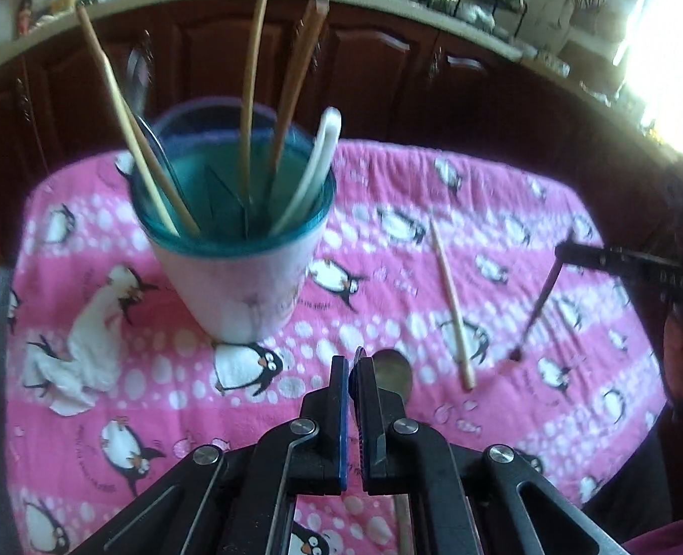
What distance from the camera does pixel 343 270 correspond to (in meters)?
0.28

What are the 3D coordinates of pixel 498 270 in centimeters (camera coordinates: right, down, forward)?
(18.6, -1.0, 33.3)

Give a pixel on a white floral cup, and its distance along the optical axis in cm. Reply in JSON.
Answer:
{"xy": [243, 271], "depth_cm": 14.3}

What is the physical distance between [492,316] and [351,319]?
0.15 meters

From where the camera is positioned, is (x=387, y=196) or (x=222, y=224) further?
(x=387, y=196)

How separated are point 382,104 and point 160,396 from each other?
983mm

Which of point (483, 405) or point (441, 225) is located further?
point (441, 225)

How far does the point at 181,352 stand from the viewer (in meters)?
0.20

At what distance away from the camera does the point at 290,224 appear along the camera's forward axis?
17.8 cm

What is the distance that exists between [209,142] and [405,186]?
236mm

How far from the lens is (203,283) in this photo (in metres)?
0.15

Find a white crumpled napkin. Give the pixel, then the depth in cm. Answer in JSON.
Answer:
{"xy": [89, 353], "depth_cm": 15.8}

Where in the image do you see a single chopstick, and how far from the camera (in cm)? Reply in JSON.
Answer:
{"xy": [453, 298], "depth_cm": 28.9}

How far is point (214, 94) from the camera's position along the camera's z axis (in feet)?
2.22

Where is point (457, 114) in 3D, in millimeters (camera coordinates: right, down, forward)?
(425, -613, 976)

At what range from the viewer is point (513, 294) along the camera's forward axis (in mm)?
313

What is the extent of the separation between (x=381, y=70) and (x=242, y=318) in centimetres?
90.1

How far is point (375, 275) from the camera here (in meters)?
0.29

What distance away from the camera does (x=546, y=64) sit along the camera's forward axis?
0.85m

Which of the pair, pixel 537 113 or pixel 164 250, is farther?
pixel 537 113
